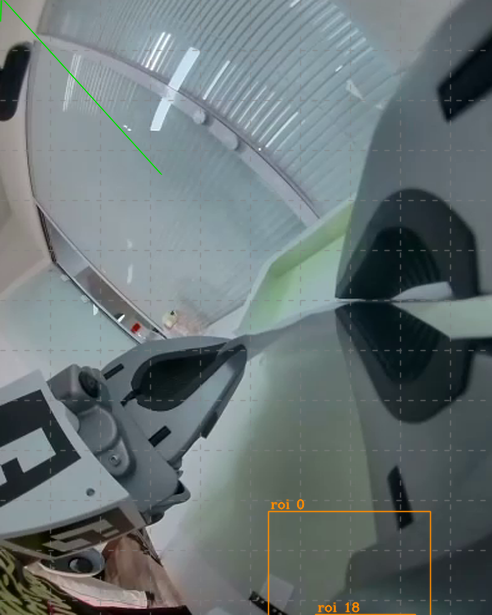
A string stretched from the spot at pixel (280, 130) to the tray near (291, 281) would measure 32.0 cm.
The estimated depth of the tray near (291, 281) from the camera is 38.6 cm.
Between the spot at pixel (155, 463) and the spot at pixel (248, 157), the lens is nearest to the spot at pixel (155, 463).
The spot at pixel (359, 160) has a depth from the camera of 27.4 cm.
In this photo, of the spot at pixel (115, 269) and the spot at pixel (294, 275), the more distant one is the spot at pixel (115, 269).
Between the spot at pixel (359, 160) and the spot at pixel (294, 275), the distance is 27.4 cm.
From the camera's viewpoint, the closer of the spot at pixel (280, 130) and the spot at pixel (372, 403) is the spot at pixel (372, 403).
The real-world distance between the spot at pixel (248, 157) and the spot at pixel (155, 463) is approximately 47.3 cm.
